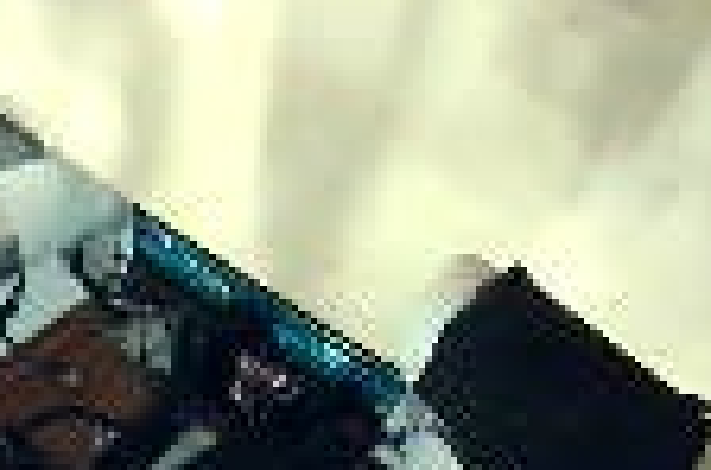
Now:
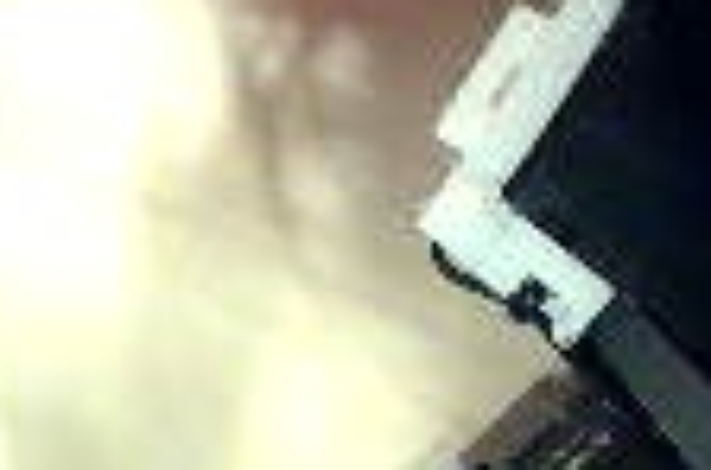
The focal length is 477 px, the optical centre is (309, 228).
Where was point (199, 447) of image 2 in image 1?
[419, 32]
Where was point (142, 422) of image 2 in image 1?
[385, 24]
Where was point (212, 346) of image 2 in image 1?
out of view
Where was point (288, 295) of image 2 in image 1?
out of view
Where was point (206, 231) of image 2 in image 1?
out of view
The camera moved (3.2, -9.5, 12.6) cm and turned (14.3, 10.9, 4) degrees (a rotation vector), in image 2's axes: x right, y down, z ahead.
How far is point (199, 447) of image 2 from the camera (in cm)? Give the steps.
In image 1: (419, 32)
Lens distortion: too large to triangulate
Estimated depth ≈ 11.4 cm
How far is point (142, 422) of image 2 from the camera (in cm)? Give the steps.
In image 1: (385, 24)
Lens distortion: too large to triangulate
Estimated depth ≈ 11.8 cm
